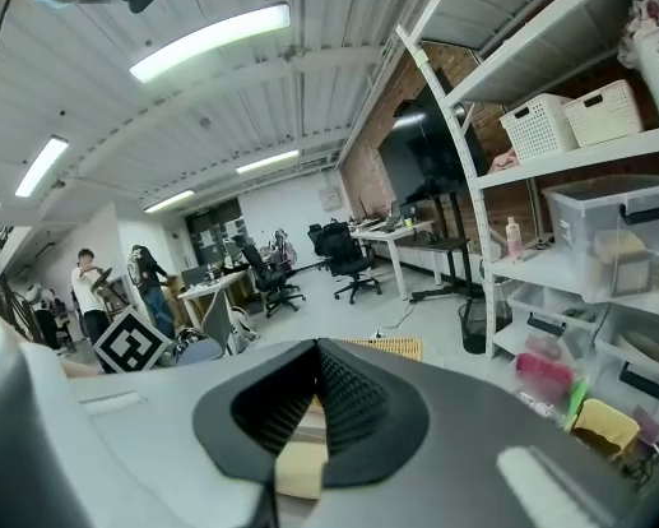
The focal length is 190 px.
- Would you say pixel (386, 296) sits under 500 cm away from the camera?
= yes
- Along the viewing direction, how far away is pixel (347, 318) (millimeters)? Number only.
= 2025
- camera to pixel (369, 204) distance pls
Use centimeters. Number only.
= 367.1
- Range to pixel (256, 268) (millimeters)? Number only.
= 2460
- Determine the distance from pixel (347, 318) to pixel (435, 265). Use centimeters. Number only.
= 111.4
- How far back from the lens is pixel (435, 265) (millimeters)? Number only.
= 1996
